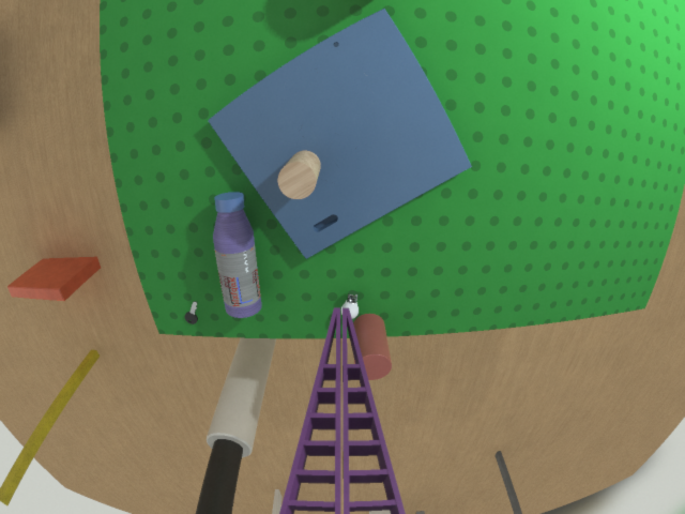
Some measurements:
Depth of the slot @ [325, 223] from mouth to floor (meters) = 0.011 metres
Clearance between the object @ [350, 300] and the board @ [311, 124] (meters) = 0.063 metres
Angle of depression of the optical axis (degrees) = 64°
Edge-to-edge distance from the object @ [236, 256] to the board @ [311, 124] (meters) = 0.013 metres
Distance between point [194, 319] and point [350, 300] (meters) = 0.215 metres
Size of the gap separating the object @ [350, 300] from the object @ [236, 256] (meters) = 0.095 metres
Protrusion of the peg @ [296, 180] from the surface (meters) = 0.065 metres
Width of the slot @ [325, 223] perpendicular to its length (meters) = 0.009 metres
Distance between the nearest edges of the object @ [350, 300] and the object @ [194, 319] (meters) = 0.188 metres
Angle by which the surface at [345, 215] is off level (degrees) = 0°
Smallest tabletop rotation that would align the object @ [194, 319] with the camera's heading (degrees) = 38°
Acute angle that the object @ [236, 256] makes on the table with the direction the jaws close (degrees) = 89°
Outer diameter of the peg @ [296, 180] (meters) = 0.031 metres
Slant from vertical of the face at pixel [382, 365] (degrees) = 90°
